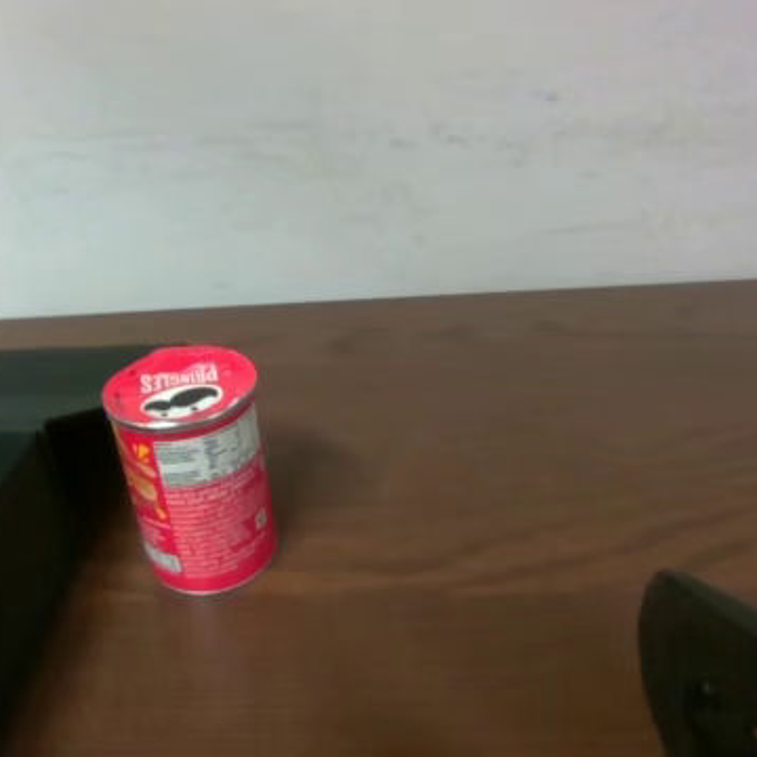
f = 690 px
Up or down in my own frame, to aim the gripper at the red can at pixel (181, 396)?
Down.
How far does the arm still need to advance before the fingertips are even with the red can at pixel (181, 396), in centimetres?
19.9 cm.
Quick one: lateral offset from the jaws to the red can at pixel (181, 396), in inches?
Left 2.1 in.
